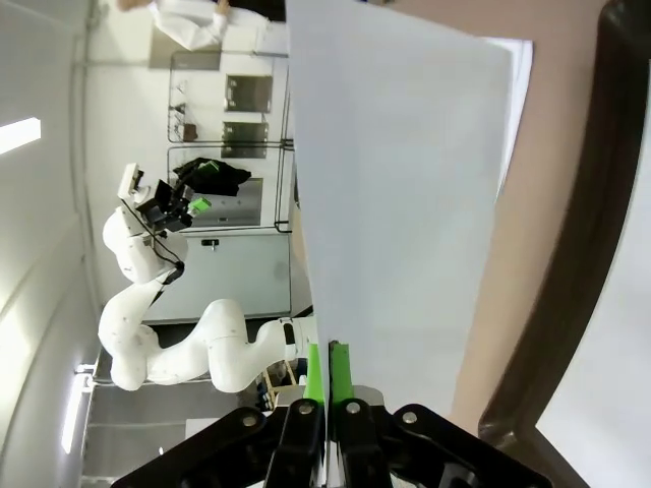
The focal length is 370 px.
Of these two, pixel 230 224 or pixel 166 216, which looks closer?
pixel 166 216

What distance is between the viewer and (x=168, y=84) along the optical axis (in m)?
3.585

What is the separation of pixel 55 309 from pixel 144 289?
9.864 ft

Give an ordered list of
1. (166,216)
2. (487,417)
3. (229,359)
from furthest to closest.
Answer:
(229,359), (166,216), (487,417)

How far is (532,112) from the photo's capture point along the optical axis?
0.258 m

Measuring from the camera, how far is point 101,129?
352.9cm

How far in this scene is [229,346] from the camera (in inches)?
34.58

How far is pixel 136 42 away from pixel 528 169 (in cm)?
443.0

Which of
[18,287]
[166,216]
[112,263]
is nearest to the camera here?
[166,216]

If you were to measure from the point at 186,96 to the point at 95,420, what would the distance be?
3.698m

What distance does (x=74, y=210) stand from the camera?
345.7 centimetres

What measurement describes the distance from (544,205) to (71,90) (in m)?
4.342

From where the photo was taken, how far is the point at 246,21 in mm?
1752

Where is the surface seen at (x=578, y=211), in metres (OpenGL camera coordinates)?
(0.171, 0.029, -0.209)

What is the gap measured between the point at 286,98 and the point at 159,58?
1585mm

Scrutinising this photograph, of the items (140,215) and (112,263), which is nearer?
(140,215)

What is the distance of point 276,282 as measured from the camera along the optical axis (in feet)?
16.904

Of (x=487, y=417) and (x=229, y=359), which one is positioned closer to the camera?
(x=487, y=417)

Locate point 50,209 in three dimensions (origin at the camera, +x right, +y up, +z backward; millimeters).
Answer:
(-2661, 434, -2804)

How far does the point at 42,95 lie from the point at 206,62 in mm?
1893

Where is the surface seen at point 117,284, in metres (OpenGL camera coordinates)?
(-2.792, -0.387, -4.338)

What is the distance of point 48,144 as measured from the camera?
2.621 m

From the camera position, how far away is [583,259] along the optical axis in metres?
0.218
